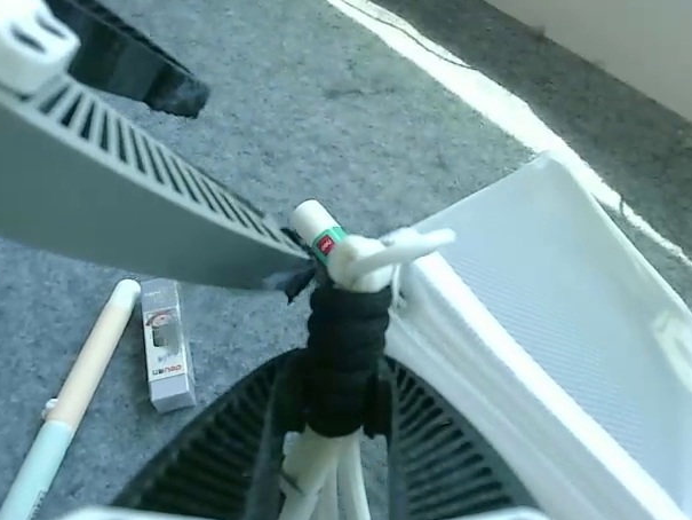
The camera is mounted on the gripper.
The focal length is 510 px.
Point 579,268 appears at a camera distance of 0.30 m.
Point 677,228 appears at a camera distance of 0.34 m.
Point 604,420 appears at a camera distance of 0.24 m.
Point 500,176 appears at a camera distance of 0.35 m.
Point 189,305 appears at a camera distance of 0.26 m.
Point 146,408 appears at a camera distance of 0.22 m.
